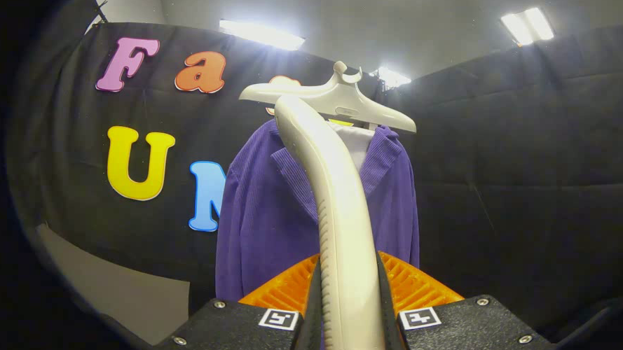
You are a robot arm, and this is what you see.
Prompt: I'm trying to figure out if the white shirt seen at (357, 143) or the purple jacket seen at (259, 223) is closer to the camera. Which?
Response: The purple jacket

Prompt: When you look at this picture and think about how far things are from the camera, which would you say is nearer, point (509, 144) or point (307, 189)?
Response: Point (307, 189)

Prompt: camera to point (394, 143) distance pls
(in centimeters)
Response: 40.0 cm

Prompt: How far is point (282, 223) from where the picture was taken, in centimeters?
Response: 34.4 cm

